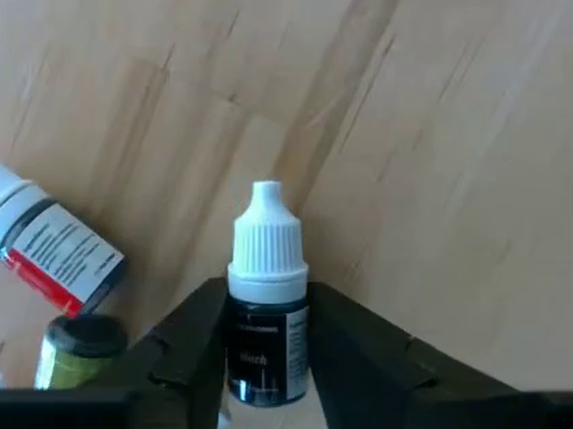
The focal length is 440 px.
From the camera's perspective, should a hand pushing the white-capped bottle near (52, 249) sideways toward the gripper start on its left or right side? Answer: left
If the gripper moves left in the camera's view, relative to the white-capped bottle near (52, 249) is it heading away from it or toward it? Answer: toward it
